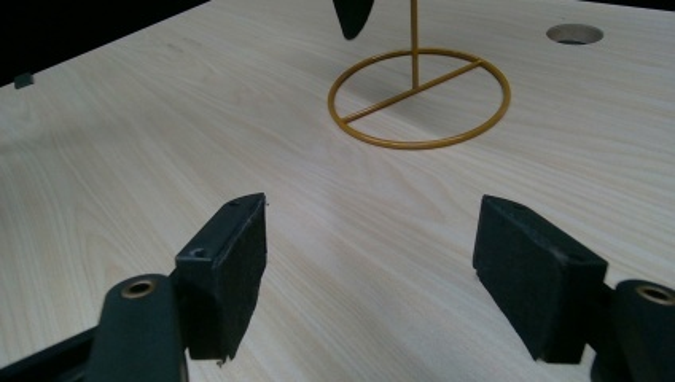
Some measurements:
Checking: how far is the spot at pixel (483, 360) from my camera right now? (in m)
About 0.16 metres.
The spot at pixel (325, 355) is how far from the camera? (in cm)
About 17 centimetres.
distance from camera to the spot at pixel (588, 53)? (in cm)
About 32 centimetres.
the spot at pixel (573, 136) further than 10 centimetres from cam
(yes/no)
Yes.
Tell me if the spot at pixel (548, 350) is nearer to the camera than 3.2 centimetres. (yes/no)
No.
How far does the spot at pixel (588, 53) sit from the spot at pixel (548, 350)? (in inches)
About 14 inches.
